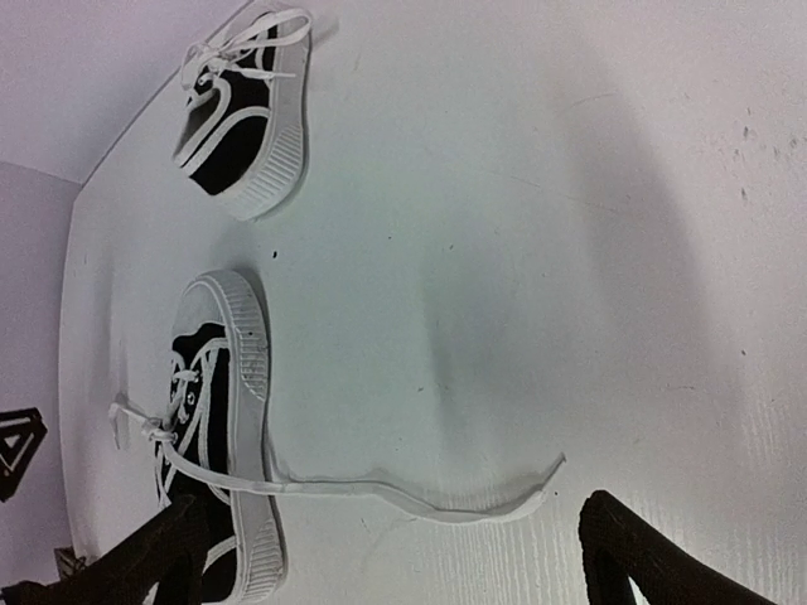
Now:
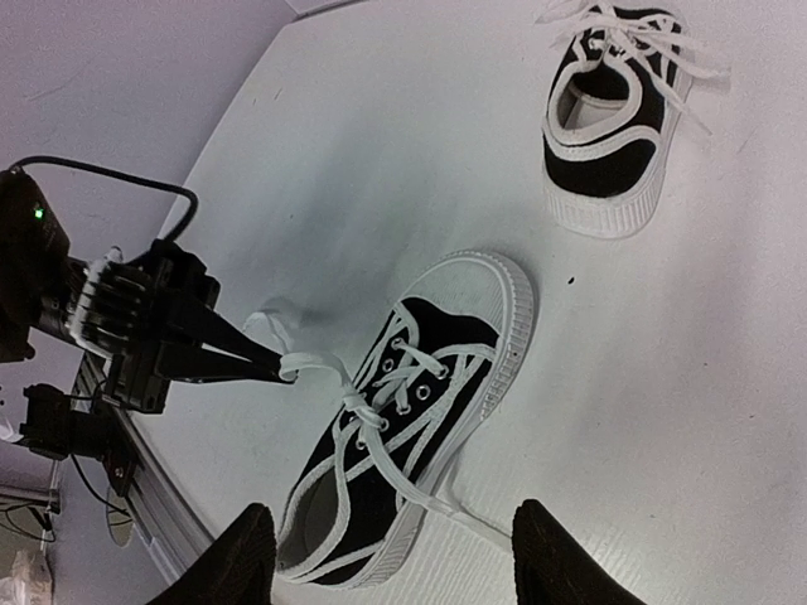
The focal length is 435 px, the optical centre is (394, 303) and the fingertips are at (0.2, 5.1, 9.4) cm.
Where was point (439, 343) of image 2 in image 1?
[192, 358]
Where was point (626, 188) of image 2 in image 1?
[251, 161]
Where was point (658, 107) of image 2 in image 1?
[258, 88]
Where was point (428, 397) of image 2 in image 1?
[194, 400]
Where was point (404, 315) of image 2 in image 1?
[174, 356]
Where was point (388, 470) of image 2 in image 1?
[189, 469]
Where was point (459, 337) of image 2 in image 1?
[200, 344]
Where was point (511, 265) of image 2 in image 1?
[220, 272]
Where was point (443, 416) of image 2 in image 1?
[207, 407]
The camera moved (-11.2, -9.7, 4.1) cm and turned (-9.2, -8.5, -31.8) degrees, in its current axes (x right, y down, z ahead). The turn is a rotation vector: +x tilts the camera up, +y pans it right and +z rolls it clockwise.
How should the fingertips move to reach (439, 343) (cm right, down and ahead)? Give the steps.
In image 1: (192, 358)
Lens distortion: too large to triangulate
Depth by eye ~ 25.4 cm
Right of the camera = (x - centre x) * depth / focal length = (439 - 394) * 25.4 / 435 = 2.6 cm
Down from the camera = (y - centre y) * depth / focal length = (343 - 303) * 25.4 / 435 = 2.3 cm
Offset = (right, down, depth) - fingertips = (2.6, 2.3, 25.4) - (0.2, 5.1, 9.4) = (2.4, -2.8, 16.0) cm
Between the fingers? no
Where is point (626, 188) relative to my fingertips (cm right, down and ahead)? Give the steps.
In image 1: (251, 161)
Lens distortion: too large to triangulate
Depth by eye ~ 21.4 cm
Right of the camera ~ 12.9 cm
Down from the camera ~ -6.5 cm
Offset = (right, down, depth) - fingertips = (12.9, -6.5, 21.4) - (0.2, 5.1, 9.4) = (12.7, -11.6, 12.0) cm
Between the fingers? no
